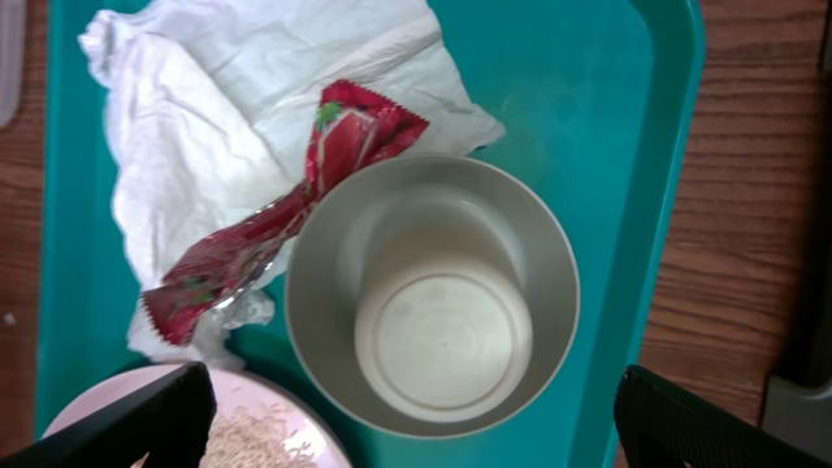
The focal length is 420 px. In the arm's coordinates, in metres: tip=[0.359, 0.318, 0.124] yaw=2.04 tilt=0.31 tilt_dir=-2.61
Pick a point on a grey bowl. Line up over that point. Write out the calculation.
Grey bowl: at (359, 208)
Spot straight below the gripper: (414, 327)
Gap right in the image ≈ -0.026 m
Gap up in the image ≈ 0.033 m
Image right, in the arm's axes = (cos(yaw), sin(yaw)) = (cos(2.04), sin(2.04)) = (-0.452, 0.892)
Image up, in the arm's axes = (-sin(yaw), cos(yaw)) = (-0.892, -0.452)
Move = gap right × image right + gap up × image up = -0.026 × (-0.452, 0.892) + 0.033 × (-0.892, -0.452) = (-0.018, -0.038) m
Goal = tip + move = (0.359, 0.318) + (-0.018, -0.038) = (0.341, 0.280) m
Length of the move = √((-0.018)² + (-0.038)²) = 0.042 m
Lined up already (within 0.02 m)? 0.042 ≥ 0.02, so no
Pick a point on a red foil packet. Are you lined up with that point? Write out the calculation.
Red foil packet: at (368, 129)
Spot straight below the gripper: (414, 327)
Gap right in the image ≈ -0.023 m
Gap up in the image ≈ 0.070 m
Image right, in the arm's axes = (cos(yaw), sin(yaw)) = (cos(2.04), sin(2.04)) = (-0.452, 0.892)
Image up, in the arm's axes = (-sin(yaw), cos(yaw)) = (-0.892, -0.452)
Move = gap right × image right + gap up × image up = -0.023 × (-0.452, 0.892) + 0.070 × (-0.892, -0.452) = (-0.052, -0.052) m
Goal = tip + move = (0.359, 0.318) + (-0.052, -0.052) = (0.307, 0.266) m
Length of the move = √((-0.052)² + (-0.052)²) = 0.074 m
Lined up (within 0.02 m)? 0.074 ≥ 0.02, so no
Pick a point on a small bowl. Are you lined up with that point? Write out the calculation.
Small bowl: at (432, 226)
Spot straight below the gripper: (414, 327)
Gap right in the image ≈ 0.006 m
Gap up in the image ≈ 0.028 m
Image right, in the arm's axes = (cos(yaw), sin(yaw)) = (cos(2.04), sin(2.04)) = (-0.452, 0.892)
Image up, in the arm's axes = (-sin(yaw), cos(yaw)) = (-0.892, -0.452)
Move = gap right × image right + gap up × image up = 0.006 × (-0.452, 0.892) + 0.028 × (-0.892, -0.452) = (-0.028, -0.007) m
Goal = tip + move = (0.359, 0.318) + (-0.028, -0.007) = (0.331, 0.311) m
Length of the move = √((-0.028)² + (-0.007)²) = 0.029 m
Lined up (within 0.02 m)? 0.029 ≥ 0.02, so no
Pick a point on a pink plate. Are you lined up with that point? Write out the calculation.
Pink plate: at (243, 391)
Spot straight below the gripper: (414, 327)
Gap right in the image ≈ -0.094 m
Gap up in the image ≈ -0.067 m
Image right, in the arm's axes = (cos(yaw), sin(yaw)) = (cos(2.04), sin(2.04)) = (-0.452, 0.892)
Image up, in the arm's axes = (-sin(yaw), cos(yaw)) = (-0.892, -0.452)
Move = gap right × image right + gap up × image up = -0.094 × (-0.452, 0.892) + (-0.067) × (-0.892, -0.452) = (0.102, -0.054) m
Goal = tip + move = (0.359, 0.318) + (0.102, -0.054) = (0.461, 0.264) m
Length of the move = √(0.102² + (-0.054)²) = 0.115 m
Lined up (within 0.02 m)? 0.115 ≥ 0.02, so no
